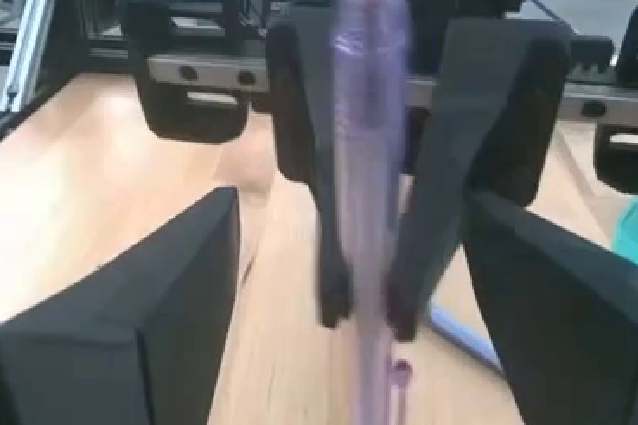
Sideways move to line up with the translucent lavender pen at (372, 9), please.
right 1 mm
How far above or below the gripper's pointing line does the translucent lavender pen at (372, 9) sit in the in-hand camera?
up 44 mm
